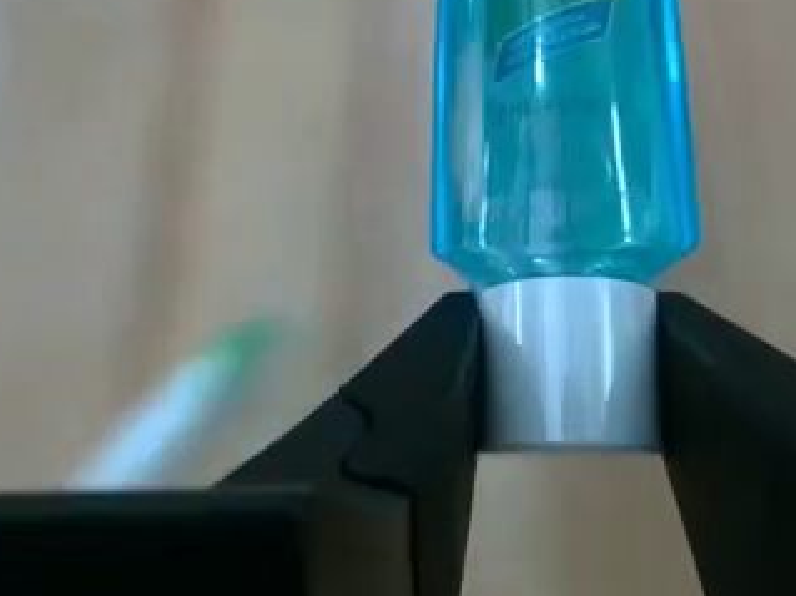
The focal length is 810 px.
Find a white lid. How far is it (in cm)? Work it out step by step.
Position in the image: (567, 325)
Edge pixels: (567, 277), (570, 447)
Apparent size = sqrt((570 - 567)**2 + (447 - 277)**2) = 170 px
Physical size ~ 1.9 cm
Distance = focal length * physical size / apparent size = 810 * 1.9 / 170 = 9.1 cm
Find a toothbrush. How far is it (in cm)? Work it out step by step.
Position in the image: (168, 430)
Edge pixels: (153, 389), (208, 440)
Apparent size = sqrt((208 - 153)**2 + (440 - 389)**2) = 75 px
Physical size ~ 1.7 cm
Distance = focal length * physical size / apparent size = 810 * 1.7 / 75 = 18.4 cm
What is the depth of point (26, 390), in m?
0.180
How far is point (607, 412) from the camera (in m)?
0.091
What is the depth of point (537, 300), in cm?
9.6
